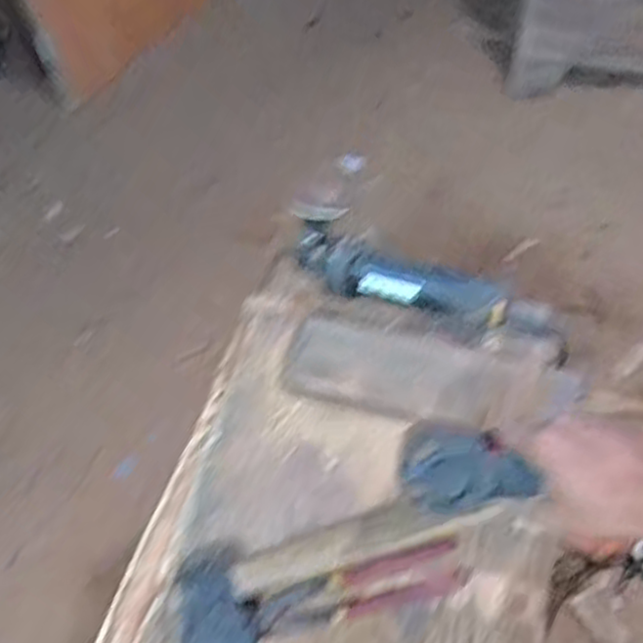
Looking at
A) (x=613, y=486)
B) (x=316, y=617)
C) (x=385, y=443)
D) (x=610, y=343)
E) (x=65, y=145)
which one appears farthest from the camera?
(x=65, y=145)

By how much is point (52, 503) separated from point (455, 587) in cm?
123.6

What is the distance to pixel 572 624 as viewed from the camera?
132.3 cm

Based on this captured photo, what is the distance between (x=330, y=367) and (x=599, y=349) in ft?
3.457

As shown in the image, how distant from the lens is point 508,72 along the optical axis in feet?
8.521

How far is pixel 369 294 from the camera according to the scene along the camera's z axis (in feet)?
2.962

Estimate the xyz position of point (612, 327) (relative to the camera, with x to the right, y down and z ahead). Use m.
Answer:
(0.655, 0.014, 1.716)

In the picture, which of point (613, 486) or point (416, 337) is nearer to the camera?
point (613, 486)

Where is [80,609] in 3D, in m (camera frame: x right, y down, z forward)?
(-0.527, 0.630, 1.684)

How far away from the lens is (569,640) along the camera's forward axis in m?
1.313

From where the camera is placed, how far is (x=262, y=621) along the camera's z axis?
2.374 feet

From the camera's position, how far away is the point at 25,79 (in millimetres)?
2532

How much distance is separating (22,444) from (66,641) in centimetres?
43.8

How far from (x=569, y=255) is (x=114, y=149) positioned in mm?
1231

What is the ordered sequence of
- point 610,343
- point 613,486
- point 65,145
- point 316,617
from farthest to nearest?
point 65,145 → point 610,343 → point 316,617 → point 613,486

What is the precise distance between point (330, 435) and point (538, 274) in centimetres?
99.9

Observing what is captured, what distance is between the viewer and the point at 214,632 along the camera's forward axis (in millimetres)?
720

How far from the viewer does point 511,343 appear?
879 millimetres

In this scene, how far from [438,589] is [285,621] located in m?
0.148

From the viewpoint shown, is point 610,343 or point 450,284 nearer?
point 450,284

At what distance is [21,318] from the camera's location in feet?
5.836

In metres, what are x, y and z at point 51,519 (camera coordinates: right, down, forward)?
(-0.601, 0.440, 1.713)

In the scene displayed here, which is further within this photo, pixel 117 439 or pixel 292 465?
pixel 117 439
